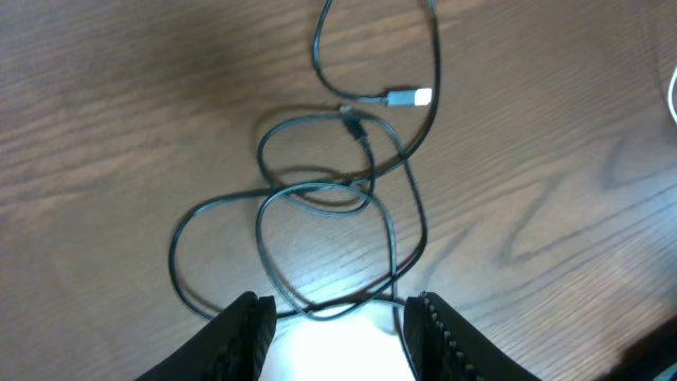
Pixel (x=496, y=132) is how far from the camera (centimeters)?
33.6 cm
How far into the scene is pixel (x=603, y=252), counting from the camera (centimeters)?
34.9 cm
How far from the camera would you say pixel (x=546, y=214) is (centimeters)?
34.1 cm
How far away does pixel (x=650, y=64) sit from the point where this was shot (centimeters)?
36.7 cm
